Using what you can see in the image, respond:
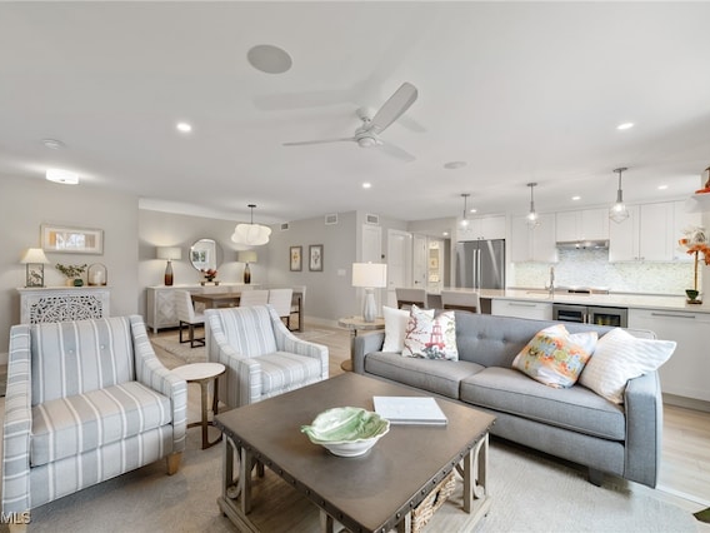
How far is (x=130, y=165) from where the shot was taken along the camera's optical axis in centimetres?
360

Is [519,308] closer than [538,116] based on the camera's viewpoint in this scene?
No

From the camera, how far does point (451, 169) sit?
12.6ft

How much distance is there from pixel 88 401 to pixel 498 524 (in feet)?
7.42

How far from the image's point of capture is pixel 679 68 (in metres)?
1.93

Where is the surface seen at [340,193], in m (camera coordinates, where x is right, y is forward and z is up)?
(-0.23, 5.02, 1.12)

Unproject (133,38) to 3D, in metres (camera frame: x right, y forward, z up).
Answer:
(-1.14, 1.64, 1.17)

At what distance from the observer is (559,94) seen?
220cm

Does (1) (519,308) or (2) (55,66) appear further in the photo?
(1) (519,308)

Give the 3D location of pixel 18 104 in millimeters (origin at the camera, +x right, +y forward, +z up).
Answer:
(-2417, 2260, 1159)

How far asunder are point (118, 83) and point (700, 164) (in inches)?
215

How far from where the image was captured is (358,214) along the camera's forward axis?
6407mm

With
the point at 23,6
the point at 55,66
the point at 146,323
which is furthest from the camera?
the point at 146,323

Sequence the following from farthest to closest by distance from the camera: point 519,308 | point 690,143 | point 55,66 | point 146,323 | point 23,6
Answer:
point 146,323, point 519,308, point 690,143, point 55,66, point 23,6

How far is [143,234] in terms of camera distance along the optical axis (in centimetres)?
622

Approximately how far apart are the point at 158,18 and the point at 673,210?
22.4 feet

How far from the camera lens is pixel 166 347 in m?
4.76

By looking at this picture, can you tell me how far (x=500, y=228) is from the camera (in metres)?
6.59

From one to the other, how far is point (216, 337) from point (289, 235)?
5.26 meters

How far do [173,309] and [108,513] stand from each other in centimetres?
485

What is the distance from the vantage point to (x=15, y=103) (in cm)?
224

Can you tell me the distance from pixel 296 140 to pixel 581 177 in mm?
3510

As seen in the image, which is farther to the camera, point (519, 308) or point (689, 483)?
point (519, 308)
